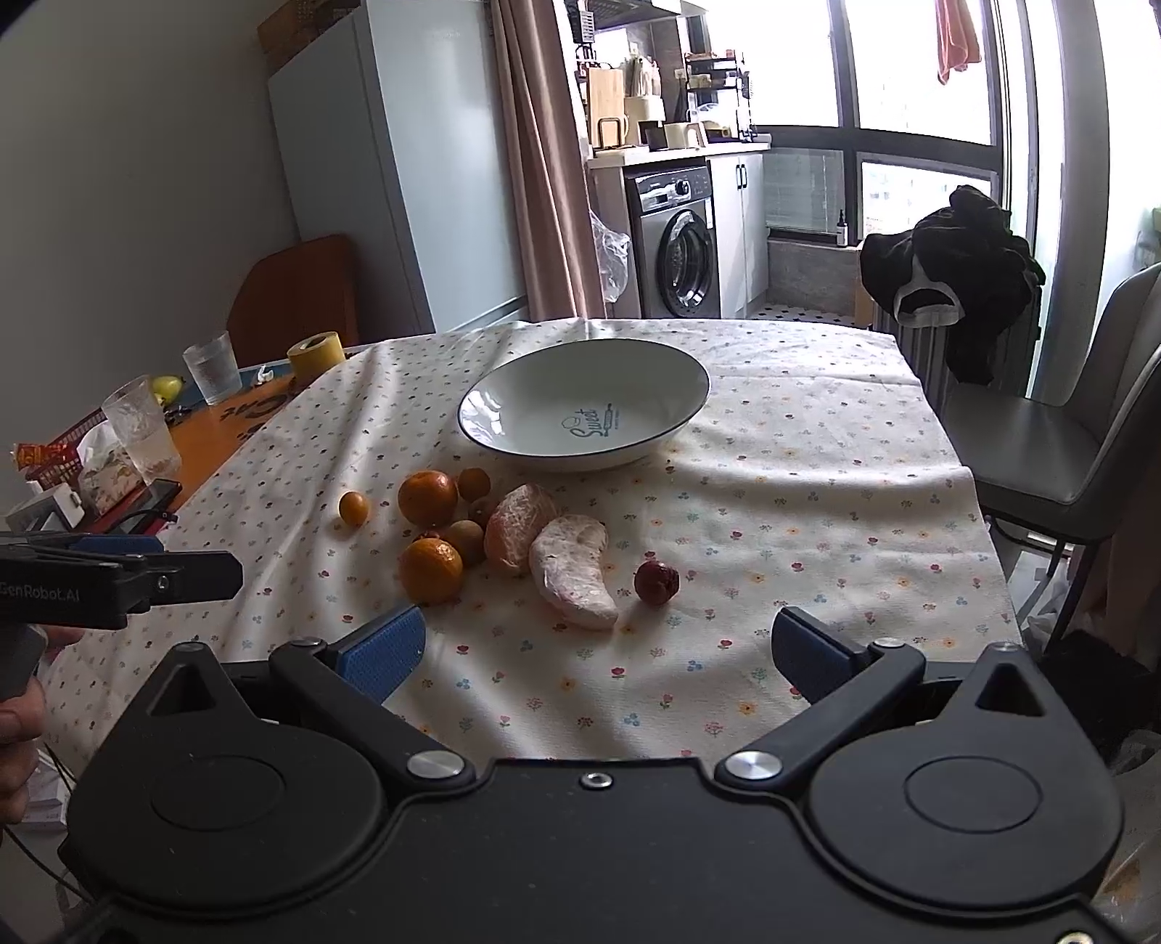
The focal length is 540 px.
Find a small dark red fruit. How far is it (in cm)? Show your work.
Position in the image: (654, 582)
Edges: (636, 574), (675, 593)
Span in the image = √((675 − 636)² + (593 − 574)²) = 43 px
True span ≈ 2.4 cm
Depth = focal length × true span ÷ span in the image = 540 × 2.4 ÷ 43 = 30.1 cm
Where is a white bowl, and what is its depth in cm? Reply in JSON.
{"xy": [582, 404], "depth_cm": 48.7}
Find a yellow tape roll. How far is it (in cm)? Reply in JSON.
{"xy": [320, 352], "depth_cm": 66.4}
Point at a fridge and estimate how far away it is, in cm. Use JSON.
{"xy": [389, 123], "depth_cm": 91.0}
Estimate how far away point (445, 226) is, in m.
1.127
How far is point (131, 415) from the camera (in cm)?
46.3
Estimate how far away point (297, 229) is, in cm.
127.6
